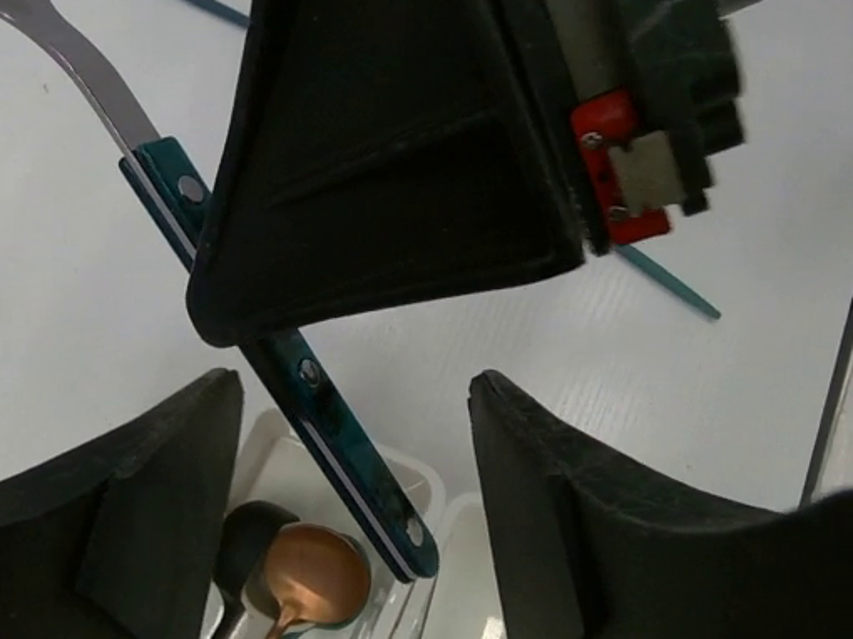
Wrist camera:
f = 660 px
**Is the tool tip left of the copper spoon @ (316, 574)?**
no

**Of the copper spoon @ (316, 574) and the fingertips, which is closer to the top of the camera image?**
The fingertips are nearer the top of the camera image than the copper spoon @ (316, 574).

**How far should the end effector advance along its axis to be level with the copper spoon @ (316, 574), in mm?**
The copper spoon @ (316, 574) is 7 millimetres ahead.

